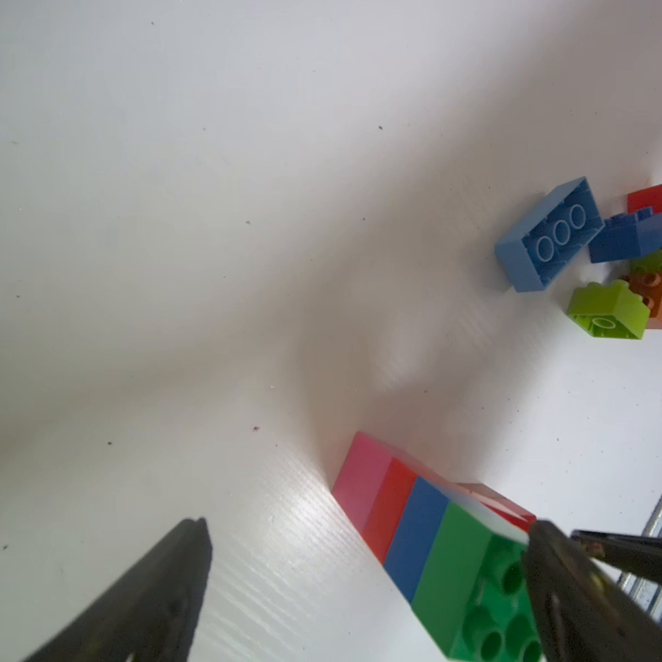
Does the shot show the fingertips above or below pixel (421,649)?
Above.
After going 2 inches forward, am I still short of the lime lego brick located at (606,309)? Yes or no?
Yes.
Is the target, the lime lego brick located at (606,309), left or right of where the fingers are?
Right.
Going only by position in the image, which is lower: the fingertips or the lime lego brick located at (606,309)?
The fingertips.
